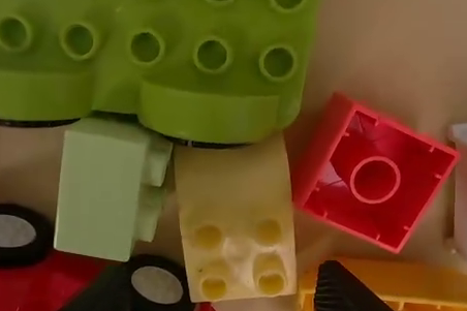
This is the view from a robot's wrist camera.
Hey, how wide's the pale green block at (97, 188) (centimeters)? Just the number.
2.8

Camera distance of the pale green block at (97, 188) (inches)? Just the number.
4.2

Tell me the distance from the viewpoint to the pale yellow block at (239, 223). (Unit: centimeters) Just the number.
11.8

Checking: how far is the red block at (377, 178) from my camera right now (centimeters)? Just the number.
11.6

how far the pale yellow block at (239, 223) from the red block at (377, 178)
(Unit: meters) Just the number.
0.042

